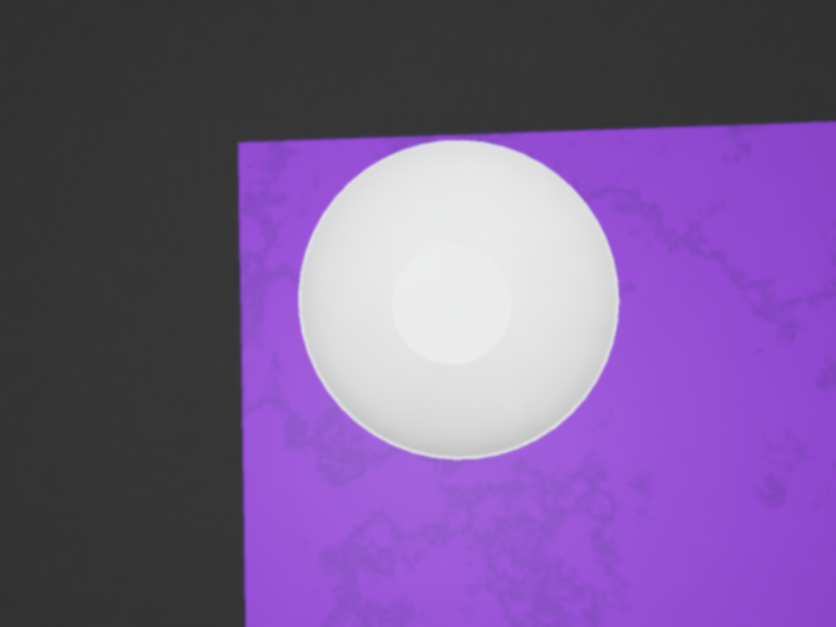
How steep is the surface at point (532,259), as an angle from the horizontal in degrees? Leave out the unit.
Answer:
43
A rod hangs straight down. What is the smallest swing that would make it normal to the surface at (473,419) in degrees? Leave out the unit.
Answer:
49
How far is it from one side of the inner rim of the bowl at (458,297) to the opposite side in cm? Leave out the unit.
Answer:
24.1
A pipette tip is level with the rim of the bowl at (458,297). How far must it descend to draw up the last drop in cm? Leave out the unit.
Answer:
7.7
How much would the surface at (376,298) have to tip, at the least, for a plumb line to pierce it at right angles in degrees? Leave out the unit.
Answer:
41
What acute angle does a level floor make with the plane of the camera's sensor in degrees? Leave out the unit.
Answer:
3
